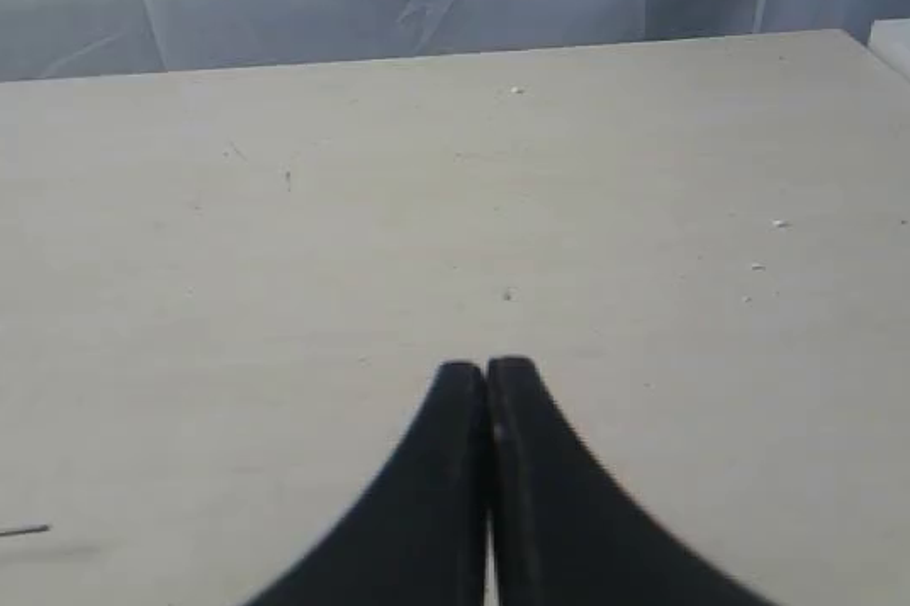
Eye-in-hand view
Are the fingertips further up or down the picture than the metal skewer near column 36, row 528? The fingertips are further up in the picture.
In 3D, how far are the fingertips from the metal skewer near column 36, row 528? 279 mm in a straight line.
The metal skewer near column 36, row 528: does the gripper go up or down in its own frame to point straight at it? Go down.
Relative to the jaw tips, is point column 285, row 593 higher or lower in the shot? In the shot, point column 285, row 593 appears lower than the jaw tips.
